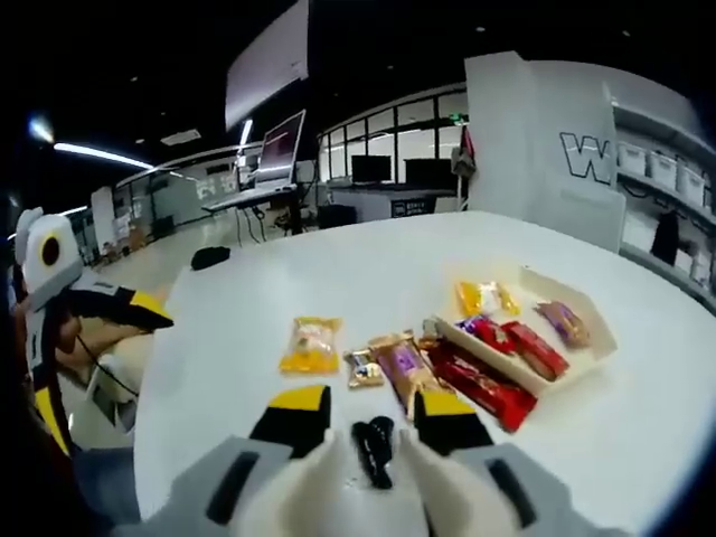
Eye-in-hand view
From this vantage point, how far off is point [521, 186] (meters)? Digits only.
1.866
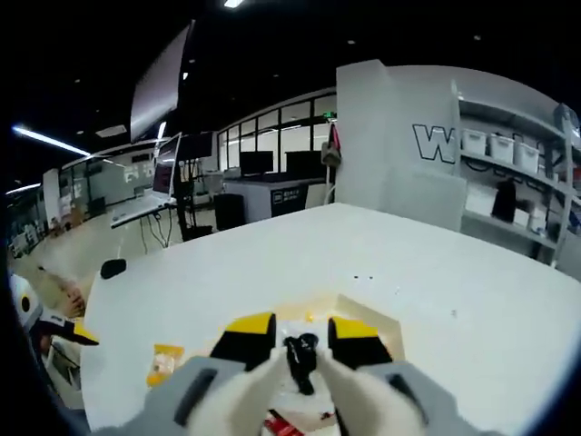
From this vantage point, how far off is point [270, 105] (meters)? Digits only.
3.667
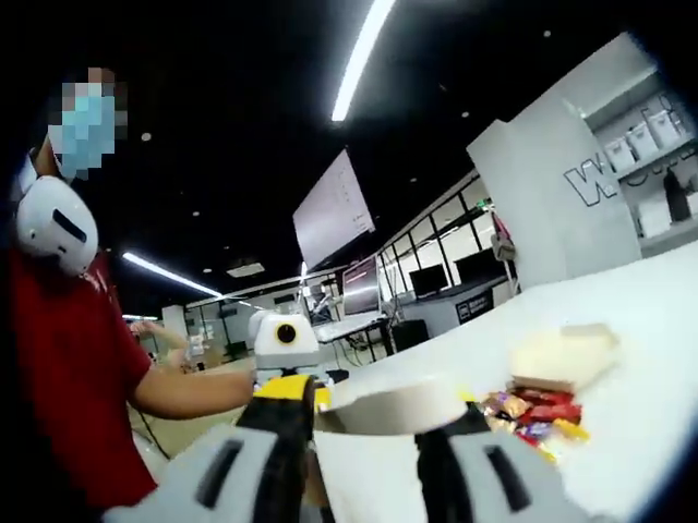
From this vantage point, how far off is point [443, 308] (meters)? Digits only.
2.341
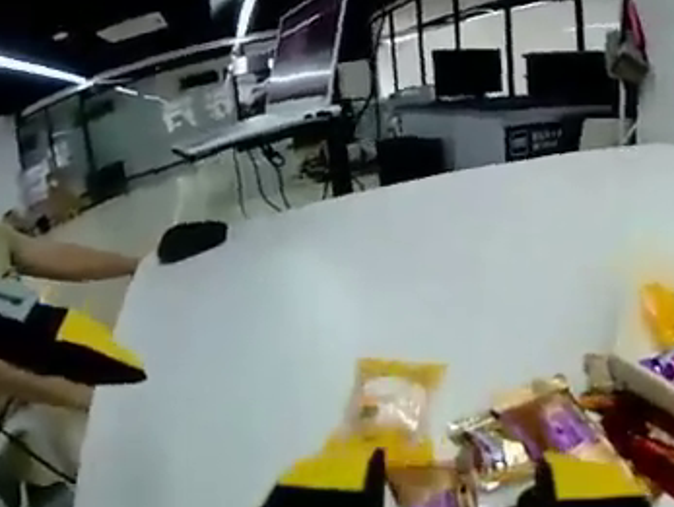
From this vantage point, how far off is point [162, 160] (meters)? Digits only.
6.080
